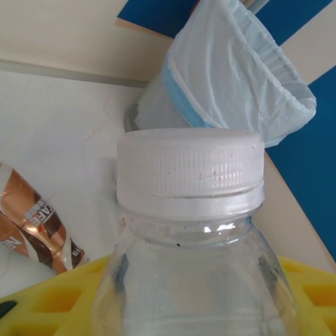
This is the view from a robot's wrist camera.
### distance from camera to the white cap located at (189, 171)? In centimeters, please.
About 7.2 cm.

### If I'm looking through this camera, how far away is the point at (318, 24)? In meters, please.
About 0.542 m.

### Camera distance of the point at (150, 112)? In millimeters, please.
About 496 mm.

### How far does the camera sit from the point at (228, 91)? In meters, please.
About 0.393 m.

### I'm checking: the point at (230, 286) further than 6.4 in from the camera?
No.

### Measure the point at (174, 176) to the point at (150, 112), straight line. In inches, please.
About 17.2 in.

